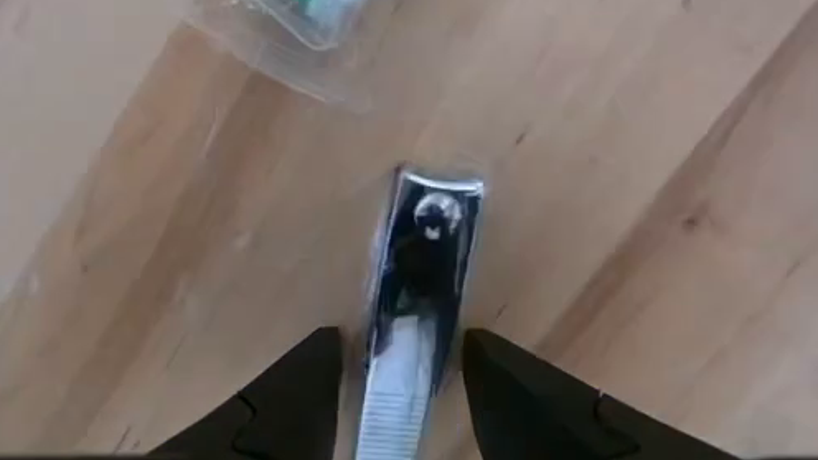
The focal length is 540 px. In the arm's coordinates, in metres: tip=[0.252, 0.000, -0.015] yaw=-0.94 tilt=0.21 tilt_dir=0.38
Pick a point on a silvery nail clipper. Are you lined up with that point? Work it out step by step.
Silvery nail clipper: pixel (411, 342)
Going straight down, the gripper lands at: (404, 356)
Error right in the image ≈ 0.000 m
Error up in the image ≈ 0.005 m
Image right, in the arm's axes = (cos(yaw), sin(yaw)) = (cos(-0.94), sin(-0.94)) = (0.590, -0.808)
Image up, in the arm's axes = (-sin(yaw), cos(yaw)) = (0.808, 0.590)
Move = error right × image right + error up × image up = 0.000 × (0.590, -0.808) + 0.005 × (0.808, 0.590) = (0.004, 0.003) m
Target = tip + move = (0.252, 0.000) + (0.004, 0.003) = (0.256, 0.003) m
Length of the move = √(0.004² + 0.003²) = 0.005 m
Lined up (within 0.02 m)? 0.005 < 0.02, so yes
